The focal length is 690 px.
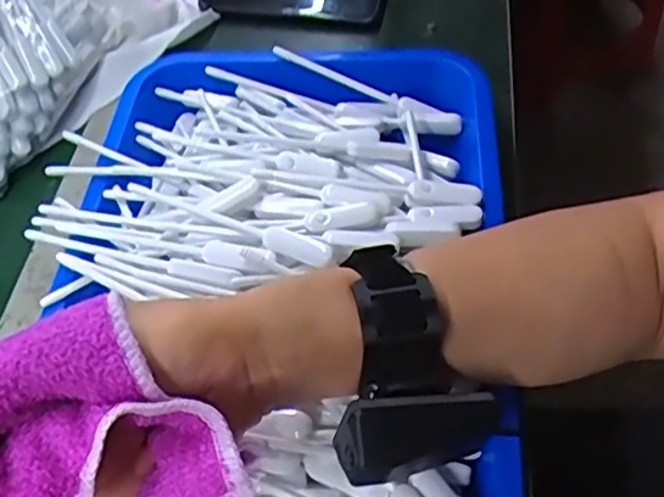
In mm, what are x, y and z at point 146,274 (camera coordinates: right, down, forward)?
(-106, 15, 399)

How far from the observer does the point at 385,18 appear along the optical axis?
2.026 ft

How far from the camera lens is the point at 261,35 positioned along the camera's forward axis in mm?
606

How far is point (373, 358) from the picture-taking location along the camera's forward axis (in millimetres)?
301

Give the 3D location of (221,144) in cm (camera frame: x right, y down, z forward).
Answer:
(-7.7, -7.3, 48.0)

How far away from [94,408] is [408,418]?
0.127 metres

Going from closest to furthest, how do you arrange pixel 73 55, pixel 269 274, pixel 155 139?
pixel 269 274 < pixel 155 139 < pixel 73 55

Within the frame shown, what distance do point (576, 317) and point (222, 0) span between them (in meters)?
0.449

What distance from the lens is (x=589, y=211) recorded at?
0.360 meters

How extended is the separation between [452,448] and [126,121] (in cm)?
32.2

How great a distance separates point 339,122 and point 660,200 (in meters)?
0.226

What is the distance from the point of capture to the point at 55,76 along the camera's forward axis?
53.1 cm

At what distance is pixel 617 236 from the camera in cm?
34.1

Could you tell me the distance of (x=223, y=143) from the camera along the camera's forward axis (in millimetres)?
480

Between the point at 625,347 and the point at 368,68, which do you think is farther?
the point at 368,68

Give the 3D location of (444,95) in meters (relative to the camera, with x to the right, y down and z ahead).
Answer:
(0.080, -0.109, 0.484)

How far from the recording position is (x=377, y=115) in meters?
0.501

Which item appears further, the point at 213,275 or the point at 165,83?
the point at 165,83

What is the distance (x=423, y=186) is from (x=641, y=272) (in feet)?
0.457

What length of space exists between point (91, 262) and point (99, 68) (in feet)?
0.754

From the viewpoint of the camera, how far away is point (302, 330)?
288mm

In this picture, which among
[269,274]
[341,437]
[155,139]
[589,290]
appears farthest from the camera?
[155,139]

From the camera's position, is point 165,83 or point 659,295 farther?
point 165,83
